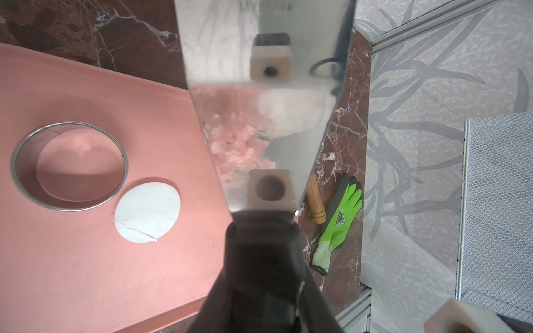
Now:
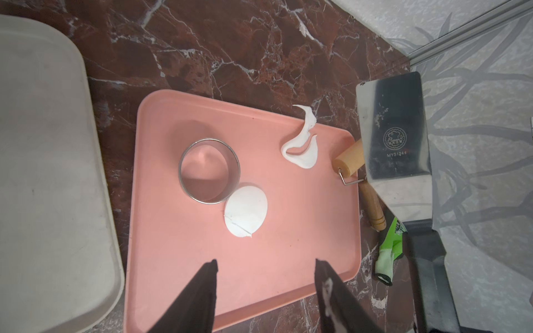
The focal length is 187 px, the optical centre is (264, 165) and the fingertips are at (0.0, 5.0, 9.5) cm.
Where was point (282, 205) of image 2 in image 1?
[203, 202]
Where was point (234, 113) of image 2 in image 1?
[134, 87]
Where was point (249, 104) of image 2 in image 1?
[159, 78]
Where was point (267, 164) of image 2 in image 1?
[184, 155]
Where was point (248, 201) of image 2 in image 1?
[150, 201]
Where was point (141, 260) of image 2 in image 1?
out of view
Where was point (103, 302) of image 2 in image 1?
out of view
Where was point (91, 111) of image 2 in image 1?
out of view
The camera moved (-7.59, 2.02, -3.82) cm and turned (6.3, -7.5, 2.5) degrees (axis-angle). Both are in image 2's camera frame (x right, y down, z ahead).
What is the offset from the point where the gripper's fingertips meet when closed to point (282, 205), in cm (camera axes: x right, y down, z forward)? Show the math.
Same point in image 1: (203, 202)
Lens distortion: small
Corrected for the turn = (203, 202) rotated by (-6.3, 7.5, -2.5) degrees = (230, 224)
Disparity in x = 230 - 282 = -52 px
Pixels from centre = 230 - 264 = -34 px
Depth = (focal length · move right - pixels from centre · move ahead) / disparity = (187 · (-7.59) - (-34) · (-3.82)) / (-52) = (-1419.33 - 129.88) / (-52) = -1549.21 / (-52) = 29.8 cm
Right of the camera ≈ 2.8 cm
Down from the camera ≈ 5.9 cm
From the fingertips = (right, down, depth) - fingertips = (2.8, 5.9, 29.8) - (0.0, 5.0, 9.5) = (2.8, 0.9, 20.3) cm
Between the fingers? no
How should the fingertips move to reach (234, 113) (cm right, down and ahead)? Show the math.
Same point in image 1: (134, 87)
Lens distortion: small
Corrected for the turn = (134, 87) rotated by (-6.3, 7.5, -2.5) degrees = (169, 120)
Disparity in x = 169 - 234 = -65 px
Pixels from centre = 169 - 264 = -95 px
Depth = (focal length · move right - pixels from centre · move ahead) / disparity = (187 · (-7.59) - (-95) · (-3.82)) / (-65) = (-1419.33 - 362.9) / (-65) = -1782.23 / (-65) = 27.4 cm
Right of the camera ≈ -4.4 cm
Down from the camera ≈ -7.2 cm
From the fingertips = (right, down, depth) - fingertips = (-4.4, -7.2, 27.4) - (0.0, 5.0, 9.5) = (-4.4, -12.2, 17.9) cm
Between the fingers? no
